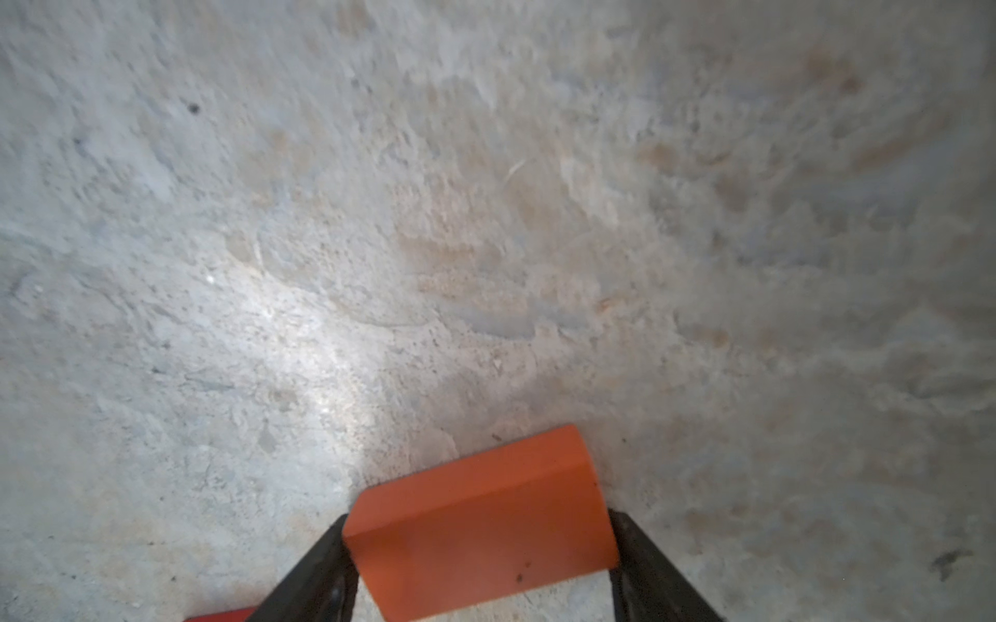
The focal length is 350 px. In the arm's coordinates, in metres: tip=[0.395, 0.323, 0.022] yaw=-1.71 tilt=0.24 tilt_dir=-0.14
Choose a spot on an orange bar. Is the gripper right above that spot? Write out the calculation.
Orange bar: pixel (493, 525)
Going straight down, the gripper lands at: (476, 535)
Offset right in the picture ≈ 0.004 m
Offset up in the picture ≈ 0.013 m
Picture right, in the arm's axes = (cos(yaw), sin(yaw)) = (cos(-1.71), sin(-1.71)) = (-0.139, -0.990)
Picture up, in the arm's axes = (-sin(yaw), cos(yaw)) = (0.990, -0.139)
Move = offset right · picture right + offset up · picture up = 0.004 · (-0.139, -0.990) + 0.013 · (0.990, -0.139) = (0.012, -0.006) m
Target = tip + move = (0.395, 0.323) + (0.012, -0.006) = (0.407, 0.317) m
Length of the move = √(0.012² + (-0.006)²) = 0.013 m
Lined up (within 0.02 m)? 0.013 < 0.02, so yes
